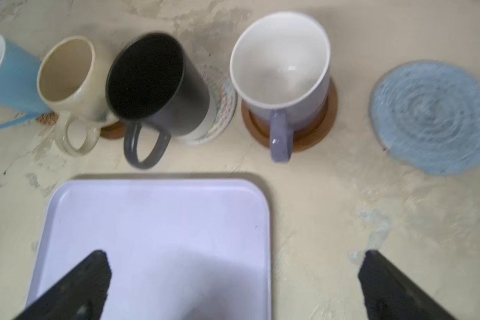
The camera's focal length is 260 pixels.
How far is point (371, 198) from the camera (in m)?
0.26
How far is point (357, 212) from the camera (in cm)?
25.6
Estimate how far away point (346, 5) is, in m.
0.33
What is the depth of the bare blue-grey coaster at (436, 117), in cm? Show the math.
Physical size ≈ 10.9 cm
Edges: (410, 164), (458, 66)
Size in the image = √((458 − 410)² + (164 − 66)²) = 109 px
Depth = focal length × physical size ÷ size in the image = 260 × 10.9 ÷ 109 = 26.0 cm
